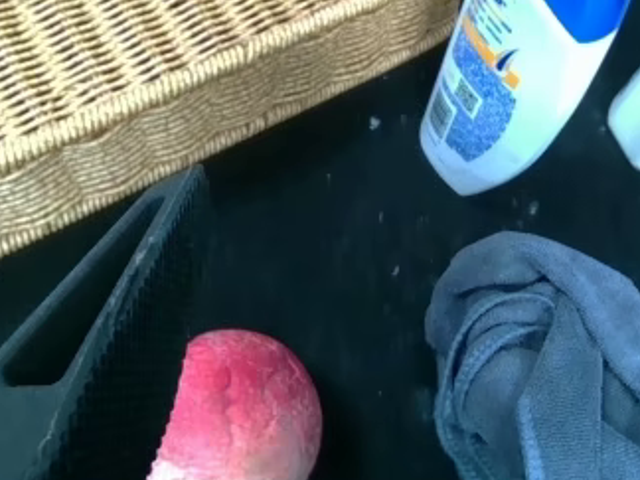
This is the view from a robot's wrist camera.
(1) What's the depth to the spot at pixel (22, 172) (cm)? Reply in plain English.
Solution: Maybe 25 cm.
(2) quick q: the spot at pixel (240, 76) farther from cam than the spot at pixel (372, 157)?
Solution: No
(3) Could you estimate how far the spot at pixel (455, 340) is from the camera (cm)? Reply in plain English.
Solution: About 25 cm from the camera.
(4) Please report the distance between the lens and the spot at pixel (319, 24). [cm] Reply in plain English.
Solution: 26 cm or so.
